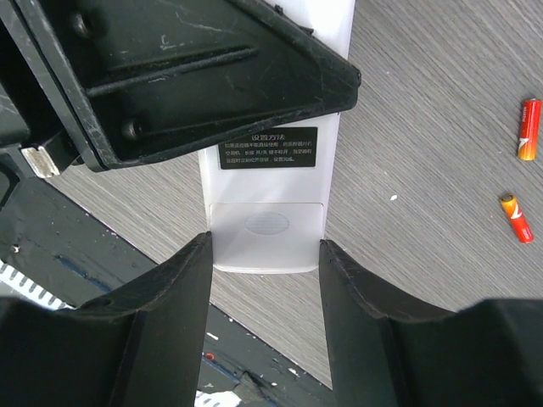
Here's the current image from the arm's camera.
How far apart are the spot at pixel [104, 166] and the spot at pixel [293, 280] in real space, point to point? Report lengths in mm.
I'd say 233 mm.
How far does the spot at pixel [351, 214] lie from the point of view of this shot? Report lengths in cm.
Around 27.7 cm.
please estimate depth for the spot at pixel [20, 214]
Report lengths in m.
Somewhere near 0.298 m.
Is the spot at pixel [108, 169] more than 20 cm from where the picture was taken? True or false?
False.
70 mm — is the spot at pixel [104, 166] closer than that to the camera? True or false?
False.
